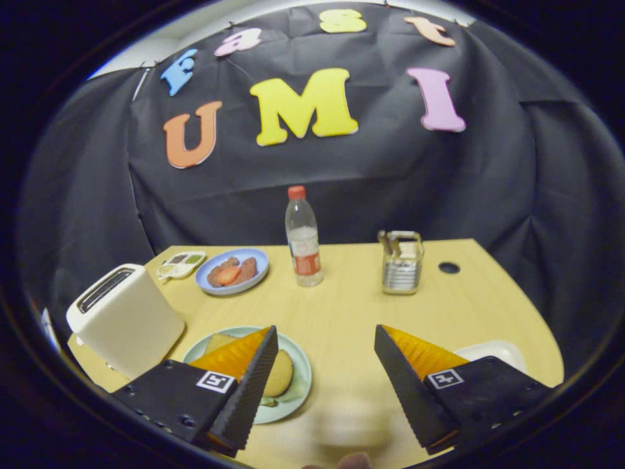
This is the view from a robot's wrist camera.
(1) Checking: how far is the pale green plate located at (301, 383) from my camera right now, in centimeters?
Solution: 20.7 cm
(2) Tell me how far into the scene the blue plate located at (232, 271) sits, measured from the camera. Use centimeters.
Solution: 50.1 cm
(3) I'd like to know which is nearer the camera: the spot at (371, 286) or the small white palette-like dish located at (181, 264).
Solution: the spot at (371, 286)
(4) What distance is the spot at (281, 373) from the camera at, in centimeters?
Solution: 21.4 cm
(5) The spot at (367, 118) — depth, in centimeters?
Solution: 57.7 cm
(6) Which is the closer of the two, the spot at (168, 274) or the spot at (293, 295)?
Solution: the spot at (293, 295)
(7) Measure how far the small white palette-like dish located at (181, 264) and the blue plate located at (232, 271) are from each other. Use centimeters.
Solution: 24.9 cm
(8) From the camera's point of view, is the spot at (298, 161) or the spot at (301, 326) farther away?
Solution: the spot at (298, 161)
